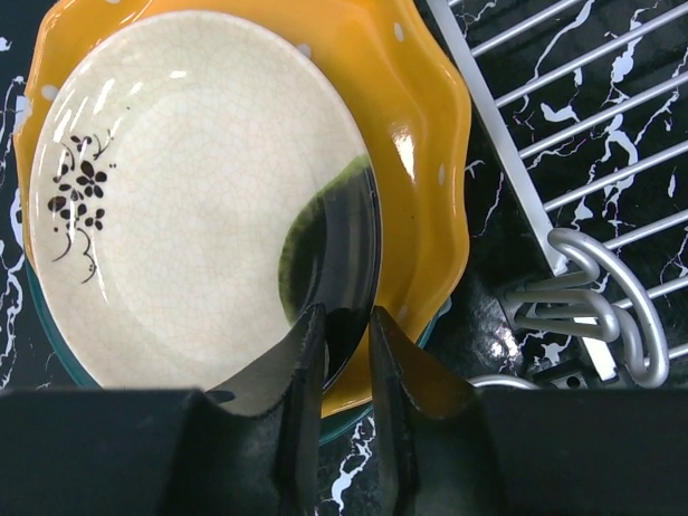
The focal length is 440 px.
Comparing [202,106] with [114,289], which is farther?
[114,289]

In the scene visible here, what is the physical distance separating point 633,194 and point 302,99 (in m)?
0.165

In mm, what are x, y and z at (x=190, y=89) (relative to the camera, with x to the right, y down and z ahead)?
(-56, -62, 161)

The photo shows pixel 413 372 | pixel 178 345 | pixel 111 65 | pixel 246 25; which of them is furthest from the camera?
pixel 178 345

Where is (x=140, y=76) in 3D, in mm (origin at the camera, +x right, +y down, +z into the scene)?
(-76, -67, 163)

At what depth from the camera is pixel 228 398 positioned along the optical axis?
73 millimetres

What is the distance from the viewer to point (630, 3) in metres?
0.202

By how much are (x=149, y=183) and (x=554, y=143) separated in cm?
18.1

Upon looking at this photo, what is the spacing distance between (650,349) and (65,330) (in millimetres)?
205

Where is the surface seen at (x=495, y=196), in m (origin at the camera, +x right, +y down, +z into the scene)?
(0.077, -0.031, 0.220)

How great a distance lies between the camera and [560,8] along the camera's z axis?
0.680 ft

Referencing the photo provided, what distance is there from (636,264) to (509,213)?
0.063 metres

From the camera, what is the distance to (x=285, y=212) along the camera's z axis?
15.7 cm

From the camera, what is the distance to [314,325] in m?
0.121

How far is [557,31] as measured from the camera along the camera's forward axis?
0.690ft

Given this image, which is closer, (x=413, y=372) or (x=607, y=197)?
(x=413, y=372)

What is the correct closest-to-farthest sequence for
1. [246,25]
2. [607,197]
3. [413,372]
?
1. [413,372]
2. [246,25]
3. [607,197]

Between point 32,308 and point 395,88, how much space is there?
0.297m

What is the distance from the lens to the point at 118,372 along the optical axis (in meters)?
0.179

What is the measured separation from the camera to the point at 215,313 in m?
0.175

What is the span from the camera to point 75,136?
0.176m

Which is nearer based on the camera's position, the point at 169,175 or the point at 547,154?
the point at 169,175

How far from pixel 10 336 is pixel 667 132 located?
1.374 ft
